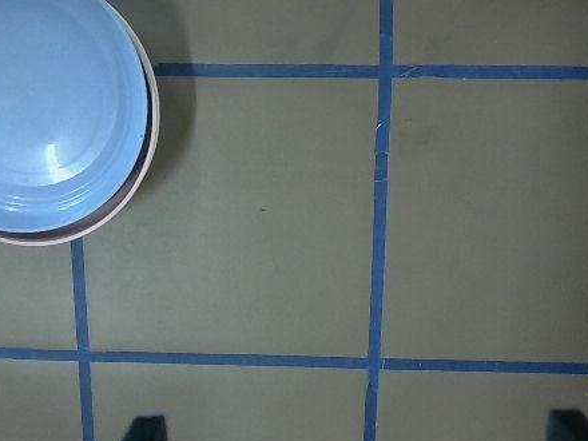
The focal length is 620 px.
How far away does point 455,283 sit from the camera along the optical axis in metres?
0.50

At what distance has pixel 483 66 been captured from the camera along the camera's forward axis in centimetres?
46.4

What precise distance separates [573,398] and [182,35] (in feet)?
1.43

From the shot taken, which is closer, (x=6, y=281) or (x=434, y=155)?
(x=434, y=155)

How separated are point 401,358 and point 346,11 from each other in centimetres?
28.2

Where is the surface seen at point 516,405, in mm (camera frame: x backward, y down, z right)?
(-522, 156, 187)

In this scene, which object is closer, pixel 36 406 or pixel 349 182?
pixel 349 182

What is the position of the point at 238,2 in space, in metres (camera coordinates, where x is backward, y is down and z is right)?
(-0.464, -0.164, -0.042)

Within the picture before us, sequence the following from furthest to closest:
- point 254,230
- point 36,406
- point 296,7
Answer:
point 36,406 > point 254,230 > point 296,7

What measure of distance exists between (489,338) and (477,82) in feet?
0.68

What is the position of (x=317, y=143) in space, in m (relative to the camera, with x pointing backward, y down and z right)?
(-0.483, -0.060, 0.018)

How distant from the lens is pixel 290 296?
511mm

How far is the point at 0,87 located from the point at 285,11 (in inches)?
8.86

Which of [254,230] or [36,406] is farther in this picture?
[36,406]

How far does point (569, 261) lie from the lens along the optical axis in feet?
1.61

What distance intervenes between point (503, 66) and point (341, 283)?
211mm

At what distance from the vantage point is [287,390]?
0.53 metres

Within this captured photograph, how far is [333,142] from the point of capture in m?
0.48

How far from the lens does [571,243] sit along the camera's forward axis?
0.49 meters

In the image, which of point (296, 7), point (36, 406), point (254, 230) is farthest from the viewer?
point (36, 406)

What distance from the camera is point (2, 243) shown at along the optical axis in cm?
51.5

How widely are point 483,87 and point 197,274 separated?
27.0 centimetres

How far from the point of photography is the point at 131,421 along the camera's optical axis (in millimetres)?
541
